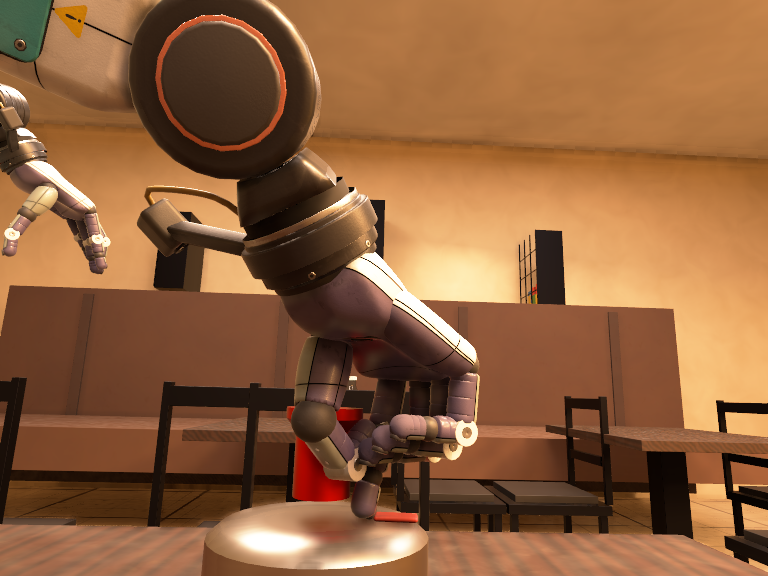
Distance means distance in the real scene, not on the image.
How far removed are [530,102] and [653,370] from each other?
2.628 meters

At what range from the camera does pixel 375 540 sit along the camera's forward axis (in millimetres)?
244

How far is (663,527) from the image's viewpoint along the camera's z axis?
229.0cm

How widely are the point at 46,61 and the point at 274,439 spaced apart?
1.794 meters

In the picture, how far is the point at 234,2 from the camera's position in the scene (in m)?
0.179

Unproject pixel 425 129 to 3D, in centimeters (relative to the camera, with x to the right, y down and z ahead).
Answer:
(43.0, -164.1, 524.3)

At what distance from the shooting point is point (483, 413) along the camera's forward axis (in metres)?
4.136

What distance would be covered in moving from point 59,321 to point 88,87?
4685 millimetres

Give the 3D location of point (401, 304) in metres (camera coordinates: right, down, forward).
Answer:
(0.008, 0.008, 0.235)

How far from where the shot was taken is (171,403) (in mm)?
1260

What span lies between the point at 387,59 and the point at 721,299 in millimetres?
4195

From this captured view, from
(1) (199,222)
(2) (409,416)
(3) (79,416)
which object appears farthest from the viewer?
(1) (199,222)

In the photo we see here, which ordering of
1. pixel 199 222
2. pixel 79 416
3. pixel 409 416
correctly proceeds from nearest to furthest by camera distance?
pixel 409 416 → pixel 79 416 → pixel 199 222

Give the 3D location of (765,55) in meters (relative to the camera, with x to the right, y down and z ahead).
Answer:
(3.011, -1.835, 3.995)

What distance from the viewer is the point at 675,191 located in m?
5.532

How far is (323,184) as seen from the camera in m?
0.207

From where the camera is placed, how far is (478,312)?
14.130ft

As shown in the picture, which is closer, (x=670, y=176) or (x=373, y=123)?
(x=373, y=123)

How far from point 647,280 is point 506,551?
18.099ft

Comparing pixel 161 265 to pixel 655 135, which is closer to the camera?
pixel 161 265

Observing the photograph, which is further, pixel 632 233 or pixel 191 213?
pixel 632 233

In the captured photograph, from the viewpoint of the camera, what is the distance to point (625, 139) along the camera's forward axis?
5.335m

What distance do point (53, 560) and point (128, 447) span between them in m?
2.714
